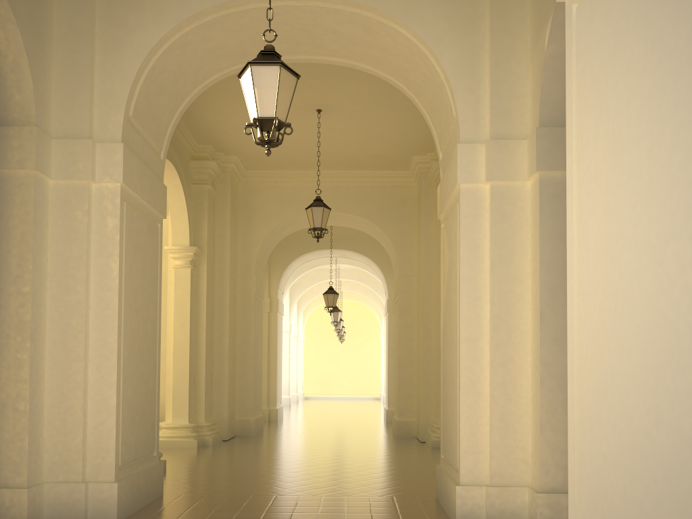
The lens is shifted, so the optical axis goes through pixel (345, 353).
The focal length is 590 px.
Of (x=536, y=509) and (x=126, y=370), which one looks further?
(x=126, y=370)

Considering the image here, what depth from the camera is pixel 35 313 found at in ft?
19.4

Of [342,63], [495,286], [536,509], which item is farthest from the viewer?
[342,63]

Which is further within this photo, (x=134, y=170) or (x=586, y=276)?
(x=134, y=170)

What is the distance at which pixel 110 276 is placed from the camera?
625 cm

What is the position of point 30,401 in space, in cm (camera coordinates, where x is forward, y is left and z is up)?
(584, 312, -47)

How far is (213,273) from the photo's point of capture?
1360 centimetres

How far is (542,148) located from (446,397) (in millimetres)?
2927

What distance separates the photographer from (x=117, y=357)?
6.23 meters

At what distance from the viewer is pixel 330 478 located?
8.83 meters

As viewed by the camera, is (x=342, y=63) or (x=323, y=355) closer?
(x=342, y=63)

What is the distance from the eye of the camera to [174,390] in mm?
12603

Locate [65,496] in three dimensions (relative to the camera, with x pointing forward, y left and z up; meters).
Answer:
(6.05, 2.87, -1.46)

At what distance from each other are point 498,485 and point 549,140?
3.46m

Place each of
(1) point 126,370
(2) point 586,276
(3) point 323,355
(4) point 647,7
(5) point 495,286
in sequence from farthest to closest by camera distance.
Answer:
(3) point 323,355 > (1) point 126,370 > (5) point 495,286 > (2) point 586,276 > (4) point 647,7

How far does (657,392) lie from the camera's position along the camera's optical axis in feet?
7.11

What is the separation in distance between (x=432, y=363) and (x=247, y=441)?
4616mm

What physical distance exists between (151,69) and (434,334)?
28.4 ft

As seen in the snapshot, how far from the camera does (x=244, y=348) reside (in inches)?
580

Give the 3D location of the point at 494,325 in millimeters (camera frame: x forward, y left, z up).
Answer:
(6086, -1525, 293)

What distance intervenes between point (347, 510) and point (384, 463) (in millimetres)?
3599

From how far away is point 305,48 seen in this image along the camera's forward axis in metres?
7.39

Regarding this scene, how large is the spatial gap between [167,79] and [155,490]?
4.92 m
